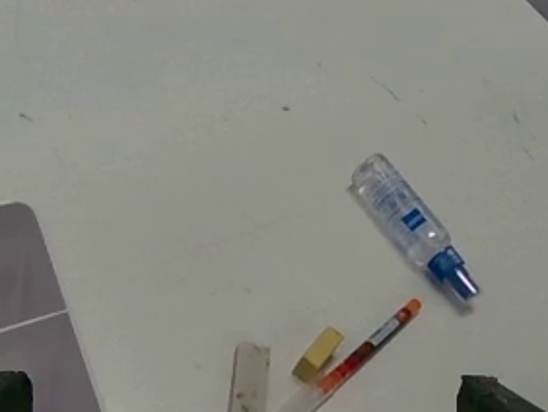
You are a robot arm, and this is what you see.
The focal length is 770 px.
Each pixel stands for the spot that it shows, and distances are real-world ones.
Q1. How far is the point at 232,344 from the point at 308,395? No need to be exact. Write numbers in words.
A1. Fifty-seven millimetres

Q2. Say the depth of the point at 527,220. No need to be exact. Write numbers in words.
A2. Six hundred thirty-seven millimetres

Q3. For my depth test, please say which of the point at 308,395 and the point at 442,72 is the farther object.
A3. The point at 442,72

